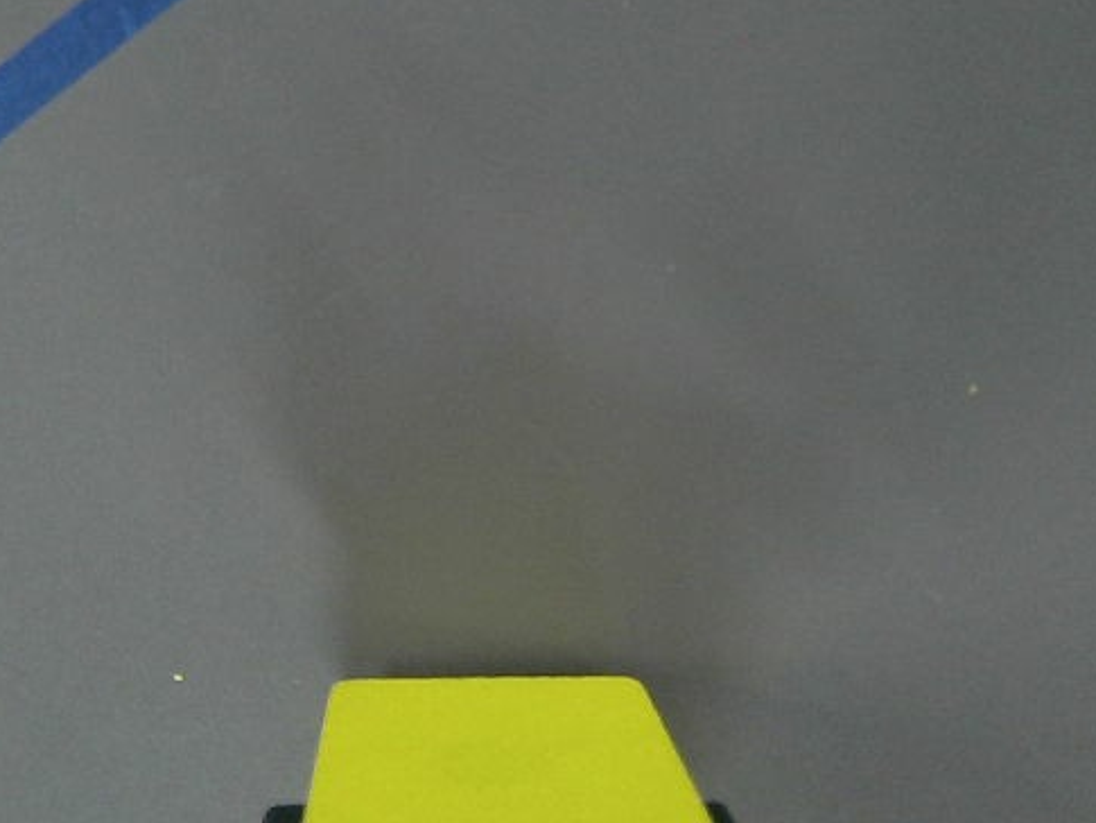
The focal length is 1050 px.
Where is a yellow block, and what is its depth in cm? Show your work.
Position in the image: (419, 751)
Edge pixels: (319, 750), (674, 750)
Size in pixels = 674 − 319 = 355 px
Real size ≈ 4.8 cm
Depth = focal length × real size ÷ size in pixels = 1050 × 4.8 ÷ 355 = 14.2 cm
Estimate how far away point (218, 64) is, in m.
0.172
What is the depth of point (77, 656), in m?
0.174
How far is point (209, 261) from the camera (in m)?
0.173
